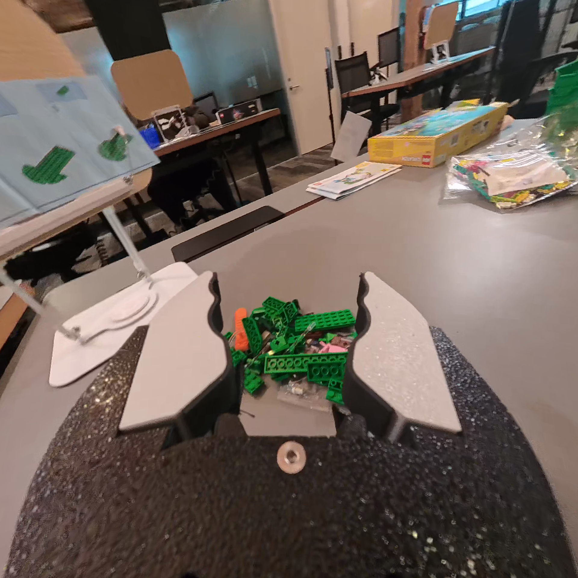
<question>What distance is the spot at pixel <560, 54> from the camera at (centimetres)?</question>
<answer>Its depth is about 133.0 centimetres.</answer>
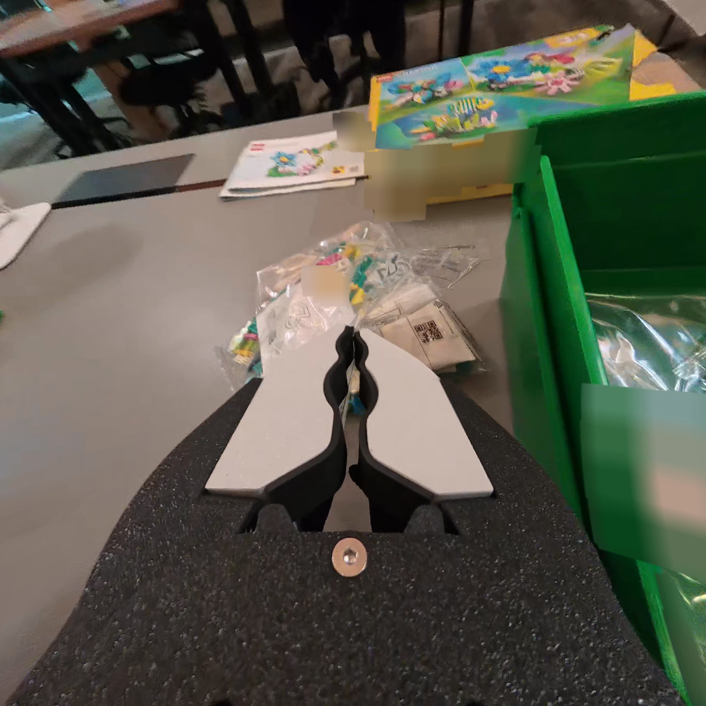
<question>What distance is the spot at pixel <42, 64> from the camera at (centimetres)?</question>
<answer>Its depth is about 139.0 centimetres.</answer>
